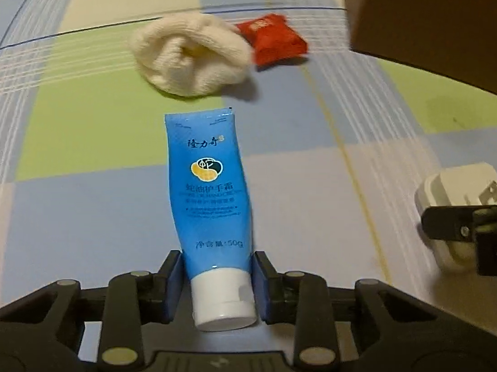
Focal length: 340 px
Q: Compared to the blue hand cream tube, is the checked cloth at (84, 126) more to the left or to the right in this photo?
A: Left
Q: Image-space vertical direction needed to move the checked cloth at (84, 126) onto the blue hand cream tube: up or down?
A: Down
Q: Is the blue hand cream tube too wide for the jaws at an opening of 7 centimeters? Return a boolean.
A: False
